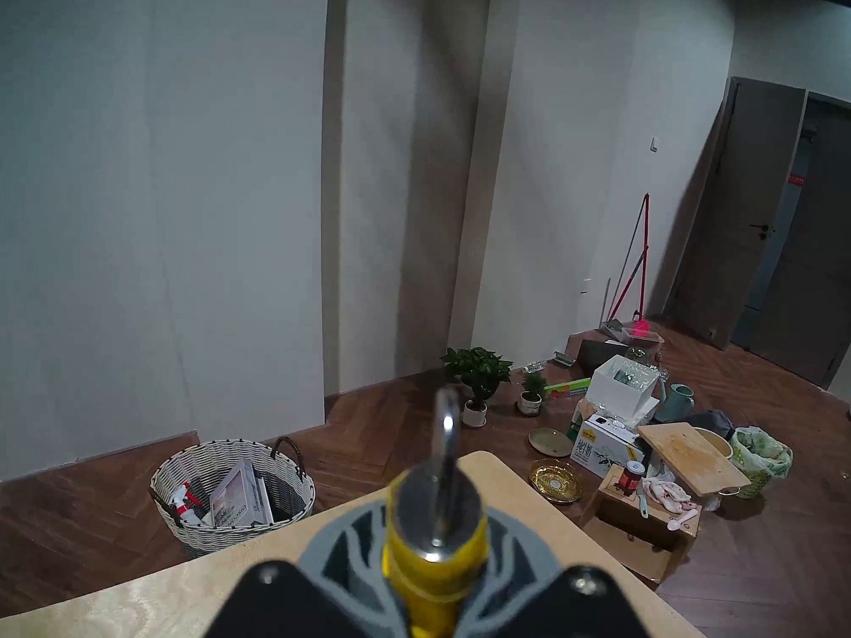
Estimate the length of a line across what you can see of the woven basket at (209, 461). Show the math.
Real size ≈ 34.9 cm
Edges: (161, 515), (302, 461)
Size in pixels = √((302 − 161)² + (515 − 461)²) = 151 px
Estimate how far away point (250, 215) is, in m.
1.222
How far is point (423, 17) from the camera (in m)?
1.383
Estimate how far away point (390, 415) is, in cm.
186.3
